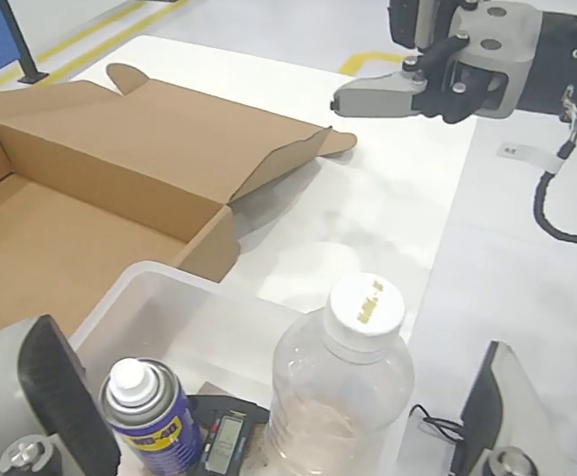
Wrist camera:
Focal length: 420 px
Checking: how far is the blue spray can near (152,423) from my camera right now in centimetres?
20.0 cm.

Looking at this photo, what's the depth of the digital caliper near (222,447) in centimetres?
26.9 cm.

Which one's further back, the spot at (65,262) or the spot at (252,4)?
The spot at (252,4).

Tell me if the spot at (277,314) is farther away than the spot at (335,458). (Y/N)
Y.

